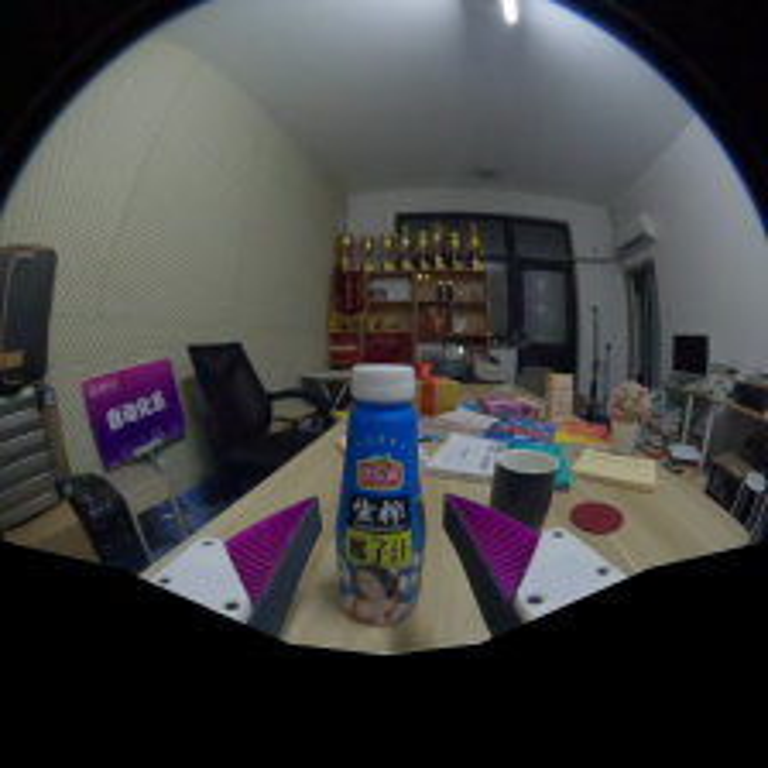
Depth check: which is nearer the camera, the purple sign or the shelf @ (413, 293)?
The purple sign
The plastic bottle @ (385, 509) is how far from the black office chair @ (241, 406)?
Approx. 143.7 centimeters
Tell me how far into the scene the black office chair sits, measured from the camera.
Approx. 140.9 centimeters
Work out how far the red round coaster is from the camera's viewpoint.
Approx. 31.4 centimeters
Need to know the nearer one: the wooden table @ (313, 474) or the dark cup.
The dark cup
